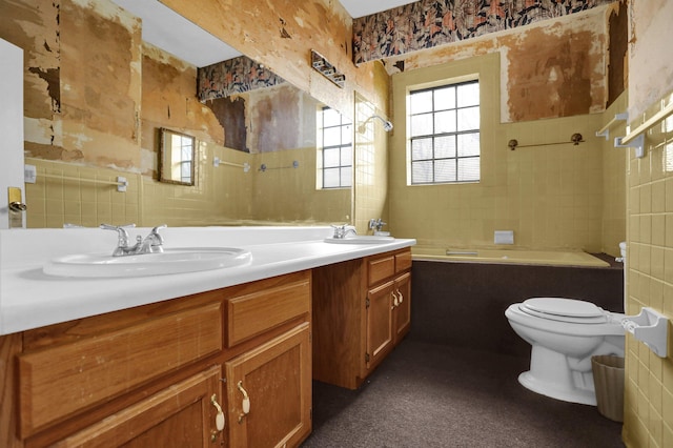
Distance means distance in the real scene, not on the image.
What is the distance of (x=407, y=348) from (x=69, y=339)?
7.01ft

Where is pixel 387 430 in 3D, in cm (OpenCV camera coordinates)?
(21, 87, 147)

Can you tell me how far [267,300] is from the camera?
1.05m

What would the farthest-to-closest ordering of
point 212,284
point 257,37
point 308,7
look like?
point 308,7
point 257,37
point 212,284

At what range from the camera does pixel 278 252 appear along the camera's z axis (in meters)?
1.39

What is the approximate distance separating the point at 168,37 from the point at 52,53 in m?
0.48

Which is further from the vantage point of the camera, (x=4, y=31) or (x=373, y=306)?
(x=373, y=306)

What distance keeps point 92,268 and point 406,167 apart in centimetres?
325

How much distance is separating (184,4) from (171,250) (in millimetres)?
1078

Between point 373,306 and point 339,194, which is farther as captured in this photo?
point 339,194

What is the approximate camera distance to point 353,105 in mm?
2961

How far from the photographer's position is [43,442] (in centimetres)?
55

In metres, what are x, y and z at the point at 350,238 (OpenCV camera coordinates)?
(0.09, 0.09, 2.29)

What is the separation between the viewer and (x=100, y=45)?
112cm

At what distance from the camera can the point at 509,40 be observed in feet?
10.5

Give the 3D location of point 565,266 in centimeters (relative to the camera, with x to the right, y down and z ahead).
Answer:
(143, 27, 220)

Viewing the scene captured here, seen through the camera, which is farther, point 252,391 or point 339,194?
point 339,194

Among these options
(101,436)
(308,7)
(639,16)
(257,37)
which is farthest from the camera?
(308,7)

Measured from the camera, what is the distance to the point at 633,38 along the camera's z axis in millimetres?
1319

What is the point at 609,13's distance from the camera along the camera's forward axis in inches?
110

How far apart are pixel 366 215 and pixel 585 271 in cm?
166

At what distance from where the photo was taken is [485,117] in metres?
3.31

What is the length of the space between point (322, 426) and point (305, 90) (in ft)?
6.31
